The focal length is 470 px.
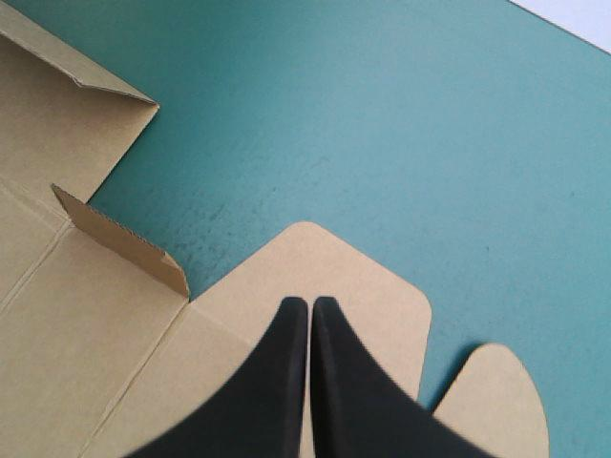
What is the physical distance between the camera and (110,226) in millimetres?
283

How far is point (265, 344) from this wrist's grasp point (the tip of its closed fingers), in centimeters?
3.1

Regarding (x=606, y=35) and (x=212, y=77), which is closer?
(x=212, y=77)

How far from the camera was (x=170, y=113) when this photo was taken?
35.5 centimetres

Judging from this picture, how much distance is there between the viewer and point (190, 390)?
0.321 meters

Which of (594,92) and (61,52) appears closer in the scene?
(61,52)

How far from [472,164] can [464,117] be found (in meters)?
0.040

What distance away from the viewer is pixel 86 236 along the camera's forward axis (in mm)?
329

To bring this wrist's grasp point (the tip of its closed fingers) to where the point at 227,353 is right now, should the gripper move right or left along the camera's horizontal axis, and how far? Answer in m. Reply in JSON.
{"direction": "left", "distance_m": 0.054}

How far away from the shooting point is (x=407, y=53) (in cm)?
39.3

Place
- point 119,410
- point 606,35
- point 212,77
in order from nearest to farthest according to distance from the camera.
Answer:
point 119,410
point 212,77
point 606,35

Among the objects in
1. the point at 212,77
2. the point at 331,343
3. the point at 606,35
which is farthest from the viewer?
the point at 606,35

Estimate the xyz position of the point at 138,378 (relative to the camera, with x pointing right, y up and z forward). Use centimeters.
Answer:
(-11.0, -11.5, 31.8)

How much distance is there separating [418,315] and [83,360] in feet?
0.771

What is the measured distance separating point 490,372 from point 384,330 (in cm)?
8.5

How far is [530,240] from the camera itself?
37.6 centimetres

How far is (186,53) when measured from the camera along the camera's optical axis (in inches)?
14.40

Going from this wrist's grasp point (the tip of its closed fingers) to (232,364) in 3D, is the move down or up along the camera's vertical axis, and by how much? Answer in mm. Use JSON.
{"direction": "down", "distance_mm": 77}

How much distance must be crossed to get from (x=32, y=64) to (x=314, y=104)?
0.682 ft

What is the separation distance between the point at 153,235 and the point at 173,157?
59 mm

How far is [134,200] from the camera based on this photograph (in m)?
0.339

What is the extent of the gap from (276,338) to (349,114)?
300mm

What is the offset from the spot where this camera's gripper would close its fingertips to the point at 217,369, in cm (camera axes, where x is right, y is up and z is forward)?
(-6.1, -8.0, 20.3)

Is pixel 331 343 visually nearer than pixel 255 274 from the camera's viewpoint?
Yes

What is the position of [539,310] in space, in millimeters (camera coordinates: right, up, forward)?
(181, -80, 365)

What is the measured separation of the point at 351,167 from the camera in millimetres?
368

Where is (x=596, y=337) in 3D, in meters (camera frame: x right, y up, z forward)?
(0.226, -0.101, 0.368)
